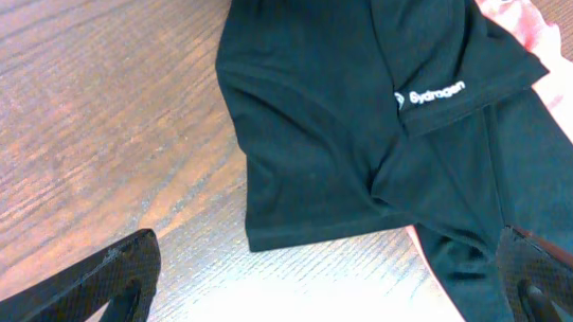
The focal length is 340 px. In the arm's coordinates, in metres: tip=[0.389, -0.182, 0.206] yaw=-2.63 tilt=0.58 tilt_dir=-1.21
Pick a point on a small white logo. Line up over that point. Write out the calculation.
Small white logo: pixel (399, 100)
Going straight down, the gripper lands at: (302, 203)
Offset right in the picture ≈ 0.083 m
Offset up in the picture ≈ 0.091 m
Picture right, in the arm's axes = (cos(yaw), sin(yaw)) = (cos(-2.63), sin(-2.63)) = (-0.872, -0.490)
Picture up, in the arm's axes = (-sin(yaw), cos(yaw)) = (0.490, -0.872)
Move = offset right * picture right + offset up * picture up = 0.083 * (-0.872, -0.490) + 0.091 * (0.490, -0.872) = (-0.028, -0.120) m
New position = tip + move = (0.389, -0.182) + (-0.028, -0.120) = (0.361, -0.302) m
Length of the move = sqrt((-0.028)^2 + (-0.120)^2) = 0.123 m
Lined up already (within 0.02 m)? 0.123 >= 0.02, so no
